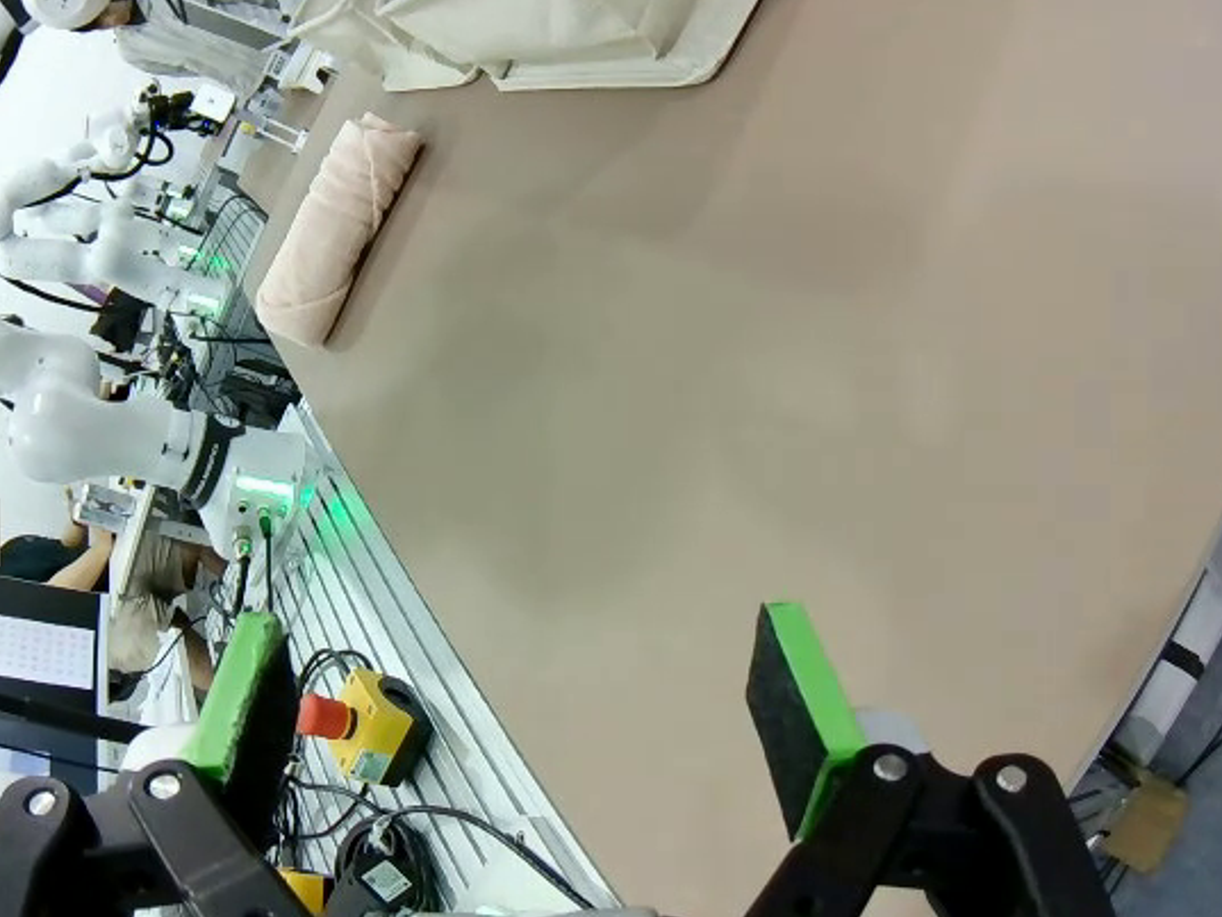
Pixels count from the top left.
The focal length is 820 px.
How far does the camera sit from the cream towel?
Answer:
Roughly 70.0 cm
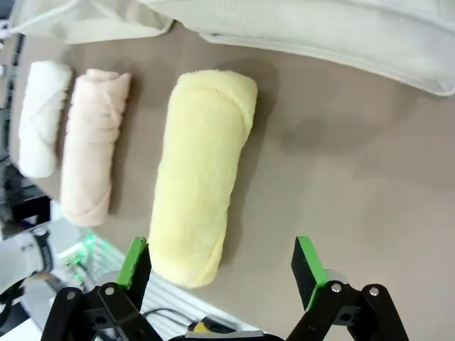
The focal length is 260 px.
How far does the camera sit from the pale yellow towel?
Answer:
Roughly 21.4 cm
